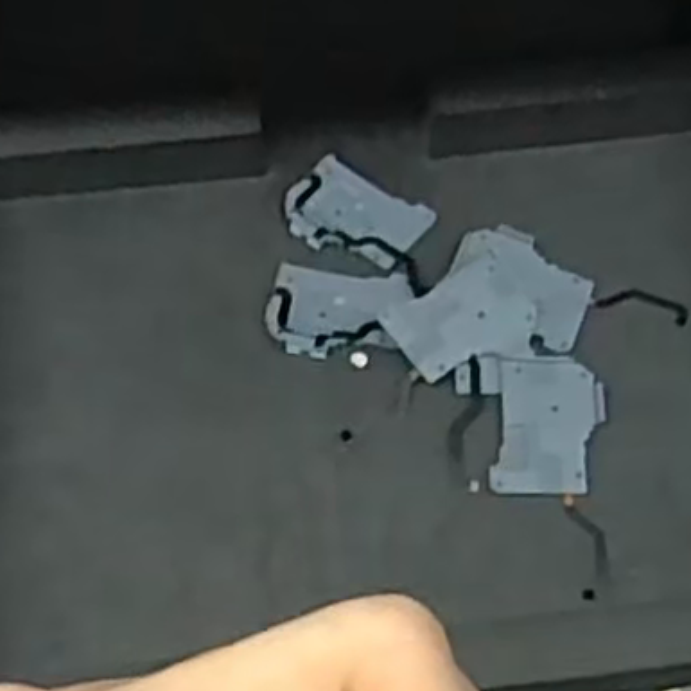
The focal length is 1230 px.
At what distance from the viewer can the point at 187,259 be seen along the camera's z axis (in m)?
0.448

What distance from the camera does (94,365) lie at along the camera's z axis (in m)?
0.426

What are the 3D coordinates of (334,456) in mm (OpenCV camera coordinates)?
(-4, 37, 408)

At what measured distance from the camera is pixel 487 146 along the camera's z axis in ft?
1.549

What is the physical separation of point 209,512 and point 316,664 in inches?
9.92

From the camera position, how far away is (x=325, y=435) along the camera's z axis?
0.413 m

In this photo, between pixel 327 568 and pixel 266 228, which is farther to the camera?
pixel 266 228

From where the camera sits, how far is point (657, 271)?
445 mm

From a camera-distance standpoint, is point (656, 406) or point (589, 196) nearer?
point (656, 406)

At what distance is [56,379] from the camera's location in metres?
0.423

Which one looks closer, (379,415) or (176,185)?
(379,415)

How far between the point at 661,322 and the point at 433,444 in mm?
95

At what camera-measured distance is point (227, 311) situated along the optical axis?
0.436m

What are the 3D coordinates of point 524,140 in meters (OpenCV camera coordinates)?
(0.069, -0.078, 0.473)

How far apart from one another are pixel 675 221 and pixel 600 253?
0.104 feet

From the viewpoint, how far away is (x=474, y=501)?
0.399 m

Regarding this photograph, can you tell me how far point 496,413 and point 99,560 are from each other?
13.8 centimetres

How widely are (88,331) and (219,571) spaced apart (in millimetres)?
101

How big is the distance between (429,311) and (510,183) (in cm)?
7.2

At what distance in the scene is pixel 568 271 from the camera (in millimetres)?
442

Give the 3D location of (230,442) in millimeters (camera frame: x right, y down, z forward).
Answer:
(-38, 33, 412)
